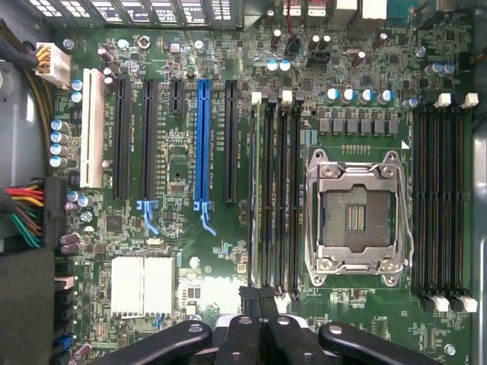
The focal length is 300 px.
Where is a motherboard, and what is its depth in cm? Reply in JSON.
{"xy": [264, 156], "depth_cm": 22.6}
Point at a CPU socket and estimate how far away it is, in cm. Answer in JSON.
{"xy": [358, 231], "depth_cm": 22.4}
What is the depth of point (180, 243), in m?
0.226
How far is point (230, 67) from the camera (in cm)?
22.9
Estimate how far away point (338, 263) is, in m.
0.223
